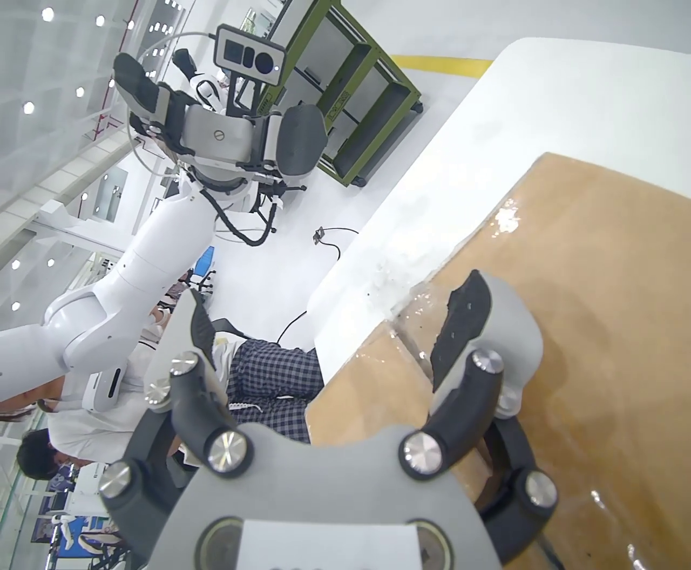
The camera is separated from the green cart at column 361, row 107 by 59.9 inches.
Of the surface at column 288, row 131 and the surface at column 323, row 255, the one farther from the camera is the surface at column 323, row 255.
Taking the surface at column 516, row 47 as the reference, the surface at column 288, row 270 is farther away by 73.0 inches.
